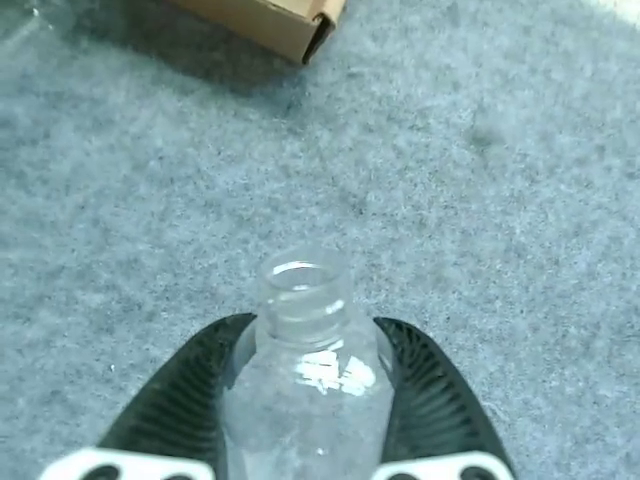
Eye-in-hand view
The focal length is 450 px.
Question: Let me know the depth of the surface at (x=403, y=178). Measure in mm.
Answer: 194

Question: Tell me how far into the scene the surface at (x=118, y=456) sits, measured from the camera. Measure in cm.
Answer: 7.2

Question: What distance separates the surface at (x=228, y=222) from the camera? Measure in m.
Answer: 0.178

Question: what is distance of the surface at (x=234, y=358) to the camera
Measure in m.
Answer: 0.107

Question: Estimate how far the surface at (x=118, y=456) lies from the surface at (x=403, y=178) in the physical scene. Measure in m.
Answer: 0.151

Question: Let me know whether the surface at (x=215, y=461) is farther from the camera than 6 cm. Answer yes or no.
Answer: yes

